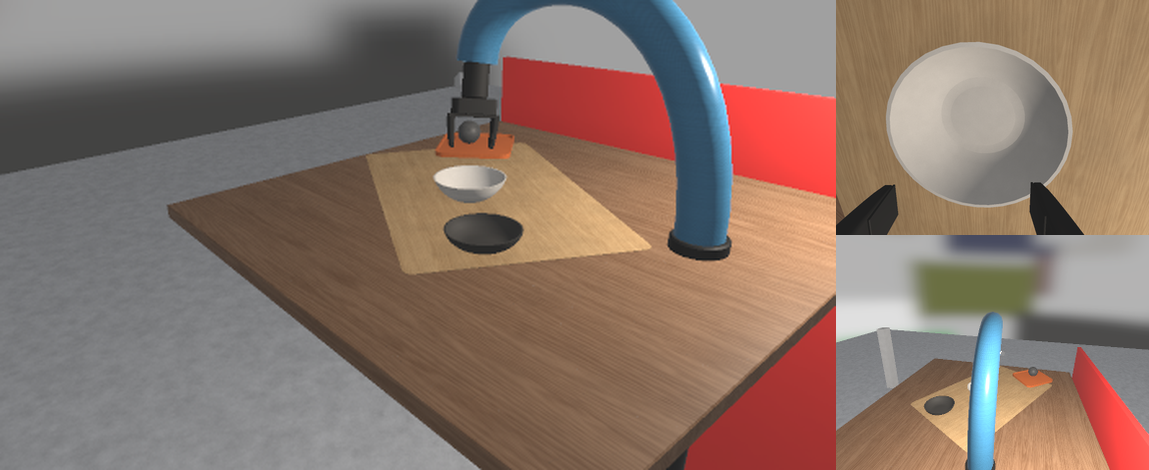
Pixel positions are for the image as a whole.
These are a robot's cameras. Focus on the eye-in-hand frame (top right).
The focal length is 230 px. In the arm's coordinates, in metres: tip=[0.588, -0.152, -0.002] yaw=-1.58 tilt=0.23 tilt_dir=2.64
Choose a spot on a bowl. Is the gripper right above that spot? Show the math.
Bowl: at (979, 124)
Where the gripper would land: (983, 120)
Offset right in the image ≈ -0.004 m
Offset up in the image ≈ -0.004 m
Image right, in the arm's axes = (cos(yaw), sin(yaw)) = (cos(-1.58), sin(-1.58)) = (-0.009, -1.000)
Image up, in the arm's axes = (-sin(yaw), cos(yaw)) = (1.000, -0.009)
Move = offset right × image right + offset up × image up = -0.004 × (-0.009, -1.000) + (-0.004) × (1.000, -0.009) = (-0.004, 0.004) m
Target = tip + move = (0.588, -0.152) + (-0.004, 0.004) = (0.584, -0.148) m
Distance to move = √((-0.004)² + 0.004²) = 0.006 m
Lined up (within 0.02 m)? 0.006 < 0.02, so yes
